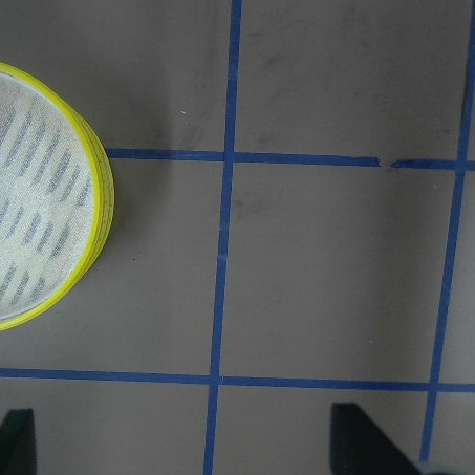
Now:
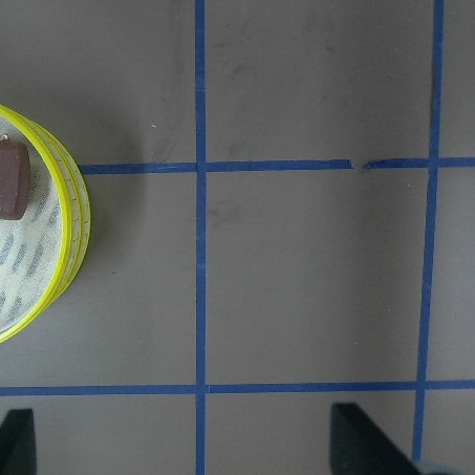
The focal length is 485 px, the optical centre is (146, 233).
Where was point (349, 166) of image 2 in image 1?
[377, 164]
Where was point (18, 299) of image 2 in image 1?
[41, 280]
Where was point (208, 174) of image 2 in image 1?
[235, 164]
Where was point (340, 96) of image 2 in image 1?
[372, 93]
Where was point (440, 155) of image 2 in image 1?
[468, 158]
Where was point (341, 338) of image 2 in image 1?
[357, 336]
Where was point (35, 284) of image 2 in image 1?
[59, 266]
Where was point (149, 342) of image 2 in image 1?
[165, 330]
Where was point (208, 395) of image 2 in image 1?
[221, 387]
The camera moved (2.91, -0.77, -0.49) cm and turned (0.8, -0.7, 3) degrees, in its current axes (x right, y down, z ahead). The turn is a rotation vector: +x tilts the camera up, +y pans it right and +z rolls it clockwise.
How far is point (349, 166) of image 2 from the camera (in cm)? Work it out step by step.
In image 1: (377, 164)
Lens distortion: small
Without the rotation = (377, 164) rotated by (-0.8, 0.7, -3) degrees = (380, 158)
Disparity in x = 380 - 349 = 31 px
Pixels from centre = 380 - 146 = 234 px
Depth = (focal length × move right - pixels from centre × move ahead) / disparity = (485 × 2.91 - 234 × (-0.49)) / 31 = (1411.35 - (-114.66)) / 31 = 1526.01 / 31 = 49.2 cm
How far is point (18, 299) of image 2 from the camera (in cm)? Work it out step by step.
In image 1: (41, 280)
Lens distortion: small
Without the rotation = (41, 280) rotated by (-0.8, 0.7, -3) degrees = (50, 292)
Disparity in x = 50 - 18 = 32 px
Pixels from centre = 50 - 146 = -96 px
Depth = (focal length × move right - pixels from centre × move ahead) / disparity = (485 × 2.91 - (-96) × (-0.49)) / 32 = (1411.35 - 47.04) / 32 = 1364.31 / 32 = 42.6 cm
